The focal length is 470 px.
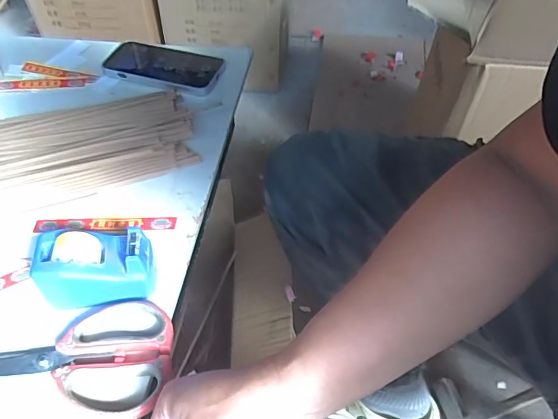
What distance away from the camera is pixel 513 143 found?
1.107ft

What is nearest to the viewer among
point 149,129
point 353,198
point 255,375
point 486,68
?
point 255,375

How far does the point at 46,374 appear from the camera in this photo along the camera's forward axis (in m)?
0.357

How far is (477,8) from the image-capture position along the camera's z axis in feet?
3.116

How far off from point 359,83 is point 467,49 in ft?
2.197

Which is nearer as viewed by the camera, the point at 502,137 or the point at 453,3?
the point at 502,137

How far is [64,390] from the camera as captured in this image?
0.350 m

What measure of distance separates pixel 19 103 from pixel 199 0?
2.119ft

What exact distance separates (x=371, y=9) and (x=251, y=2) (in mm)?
561

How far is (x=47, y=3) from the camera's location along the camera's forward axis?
1.210 m

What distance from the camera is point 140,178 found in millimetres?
513

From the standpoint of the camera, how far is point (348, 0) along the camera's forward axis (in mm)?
1641

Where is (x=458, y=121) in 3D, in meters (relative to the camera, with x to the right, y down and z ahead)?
(0.285, -0.136, 0.789)

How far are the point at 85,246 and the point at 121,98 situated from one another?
0.897 feet

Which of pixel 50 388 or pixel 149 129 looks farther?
pixel 149 129

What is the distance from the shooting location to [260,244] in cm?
67.2

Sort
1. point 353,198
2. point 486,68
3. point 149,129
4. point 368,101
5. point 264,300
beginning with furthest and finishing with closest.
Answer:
point 368,101 → point 486,68 → point 264,300 → point 149,129 → point 353,198

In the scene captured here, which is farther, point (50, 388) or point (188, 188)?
point (188, 188)

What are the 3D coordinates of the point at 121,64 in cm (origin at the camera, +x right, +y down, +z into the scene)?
(-21.3, -19.2, 64.2)

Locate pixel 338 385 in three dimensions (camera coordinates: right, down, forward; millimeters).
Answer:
(38, 116, 300)

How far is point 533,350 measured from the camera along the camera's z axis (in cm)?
43.1

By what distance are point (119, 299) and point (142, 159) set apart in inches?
6.60

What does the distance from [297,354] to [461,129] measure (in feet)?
1.993
